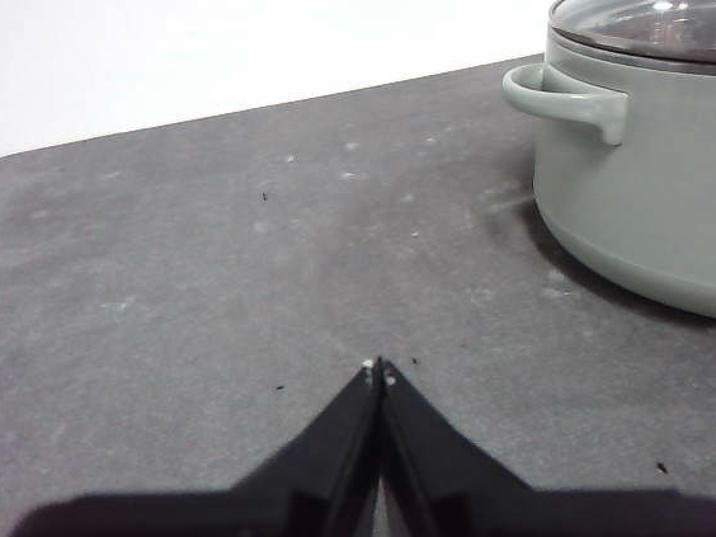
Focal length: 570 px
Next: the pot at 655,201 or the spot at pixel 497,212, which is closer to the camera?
pot at 655,201

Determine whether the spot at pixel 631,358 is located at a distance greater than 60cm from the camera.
No

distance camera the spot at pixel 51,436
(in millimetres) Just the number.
303

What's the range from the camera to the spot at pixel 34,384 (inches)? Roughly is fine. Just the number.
13

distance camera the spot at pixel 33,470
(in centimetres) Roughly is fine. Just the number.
29

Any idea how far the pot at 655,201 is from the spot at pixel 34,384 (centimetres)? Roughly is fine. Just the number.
35

